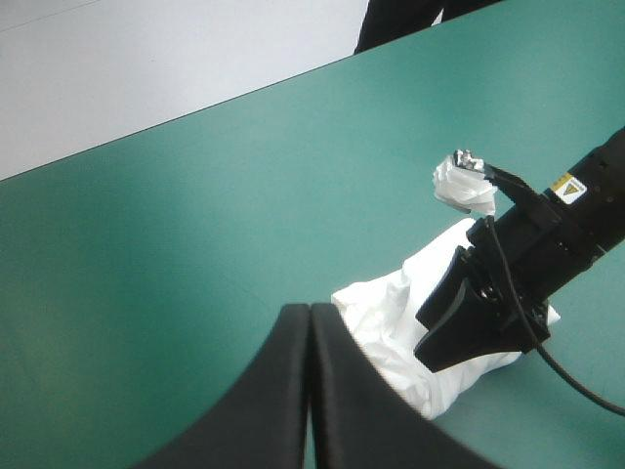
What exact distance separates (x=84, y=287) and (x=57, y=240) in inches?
3.13

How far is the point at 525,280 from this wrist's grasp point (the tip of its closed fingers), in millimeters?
262

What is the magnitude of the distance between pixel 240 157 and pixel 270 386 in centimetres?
58.1

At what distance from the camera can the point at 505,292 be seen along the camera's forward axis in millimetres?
324

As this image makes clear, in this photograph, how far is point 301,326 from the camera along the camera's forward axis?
0.101m

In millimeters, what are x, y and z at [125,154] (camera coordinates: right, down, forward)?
(-250, -76, 663)

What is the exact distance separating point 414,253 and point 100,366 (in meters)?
0.362

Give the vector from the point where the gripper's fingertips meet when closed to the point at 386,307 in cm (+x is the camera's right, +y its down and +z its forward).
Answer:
(7.6, 6.5, 36.2)

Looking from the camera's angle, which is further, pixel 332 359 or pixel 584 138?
pixel 584 138

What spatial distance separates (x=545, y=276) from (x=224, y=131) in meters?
0.466

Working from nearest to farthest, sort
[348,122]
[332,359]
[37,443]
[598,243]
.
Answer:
[332,359] < [598,243] < [37,443] < [348,122]

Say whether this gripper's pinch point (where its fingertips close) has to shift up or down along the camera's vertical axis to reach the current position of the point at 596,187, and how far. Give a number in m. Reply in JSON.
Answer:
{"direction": "up", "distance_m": 0.046}

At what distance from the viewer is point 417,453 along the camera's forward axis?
6.1cm

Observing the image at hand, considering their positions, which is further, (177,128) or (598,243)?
(177,128)

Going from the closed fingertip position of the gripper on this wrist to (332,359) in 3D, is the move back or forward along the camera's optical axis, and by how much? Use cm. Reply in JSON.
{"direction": "back", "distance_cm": 3.2}

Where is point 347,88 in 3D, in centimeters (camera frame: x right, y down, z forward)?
(5.6, -17.6, 69.8)

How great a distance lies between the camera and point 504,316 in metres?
0.325

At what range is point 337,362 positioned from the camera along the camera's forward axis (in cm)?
8.8

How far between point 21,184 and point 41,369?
0.261 m

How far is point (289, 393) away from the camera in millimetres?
78

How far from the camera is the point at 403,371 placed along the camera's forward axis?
446 mm

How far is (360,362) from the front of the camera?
88 mm

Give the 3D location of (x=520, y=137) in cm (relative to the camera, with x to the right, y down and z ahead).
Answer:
(27.4, -9.5, 63.0)

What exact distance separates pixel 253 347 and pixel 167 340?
3.71 inches

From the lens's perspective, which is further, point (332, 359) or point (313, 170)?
point (313, 170)

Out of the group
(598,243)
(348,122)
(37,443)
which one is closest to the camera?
(598,243)

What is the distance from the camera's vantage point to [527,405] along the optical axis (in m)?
0.456
